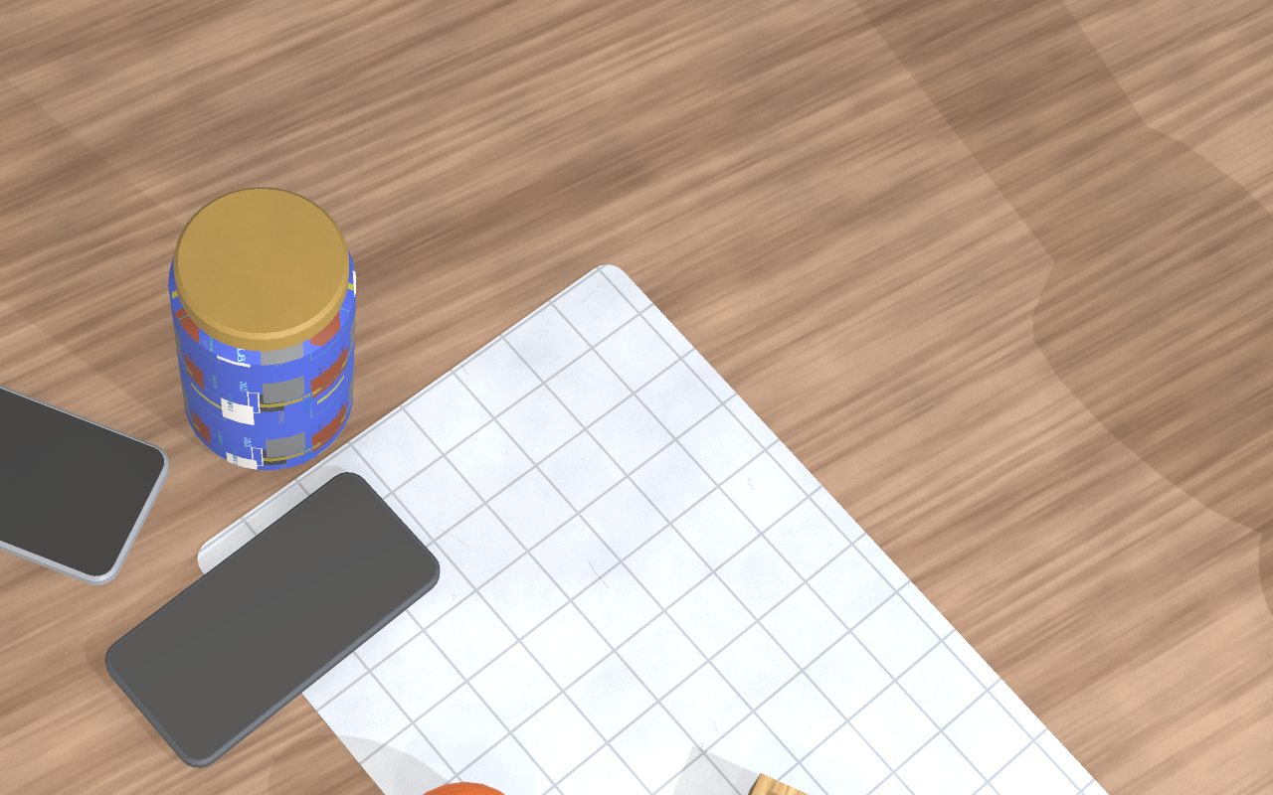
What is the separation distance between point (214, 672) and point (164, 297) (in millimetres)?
199

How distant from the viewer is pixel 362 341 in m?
1.088

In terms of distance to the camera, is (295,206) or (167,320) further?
(167,320)

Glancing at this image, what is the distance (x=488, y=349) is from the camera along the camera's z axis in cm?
109.4

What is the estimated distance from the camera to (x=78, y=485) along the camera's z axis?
3.374ft

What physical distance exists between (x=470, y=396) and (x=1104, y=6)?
0.436m

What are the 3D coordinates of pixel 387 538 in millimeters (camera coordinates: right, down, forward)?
(-117, 66, 1035)

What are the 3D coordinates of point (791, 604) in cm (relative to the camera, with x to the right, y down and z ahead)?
(7.4, 9.9, 105.6)

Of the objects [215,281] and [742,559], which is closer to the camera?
[215,281]

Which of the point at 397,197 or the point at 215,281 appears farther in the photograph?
the point at 397,197

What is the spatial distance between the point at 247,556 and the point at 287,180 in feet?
0.686

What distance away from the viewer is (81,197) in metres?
1.102

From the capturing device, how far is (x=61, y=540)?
101.6 centimetres

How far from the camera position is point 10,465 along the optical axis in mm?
1028

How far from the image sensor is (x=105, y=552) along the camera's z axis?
1016 millimetres

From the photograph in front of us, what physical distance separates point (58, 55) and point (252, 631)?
33.4 centimetres

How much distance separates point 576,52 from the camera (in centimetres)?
117.7

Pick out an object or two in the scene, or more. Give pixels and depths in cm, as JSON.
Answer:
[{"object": "phone", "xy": [272, 619], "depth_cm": 101.1}]
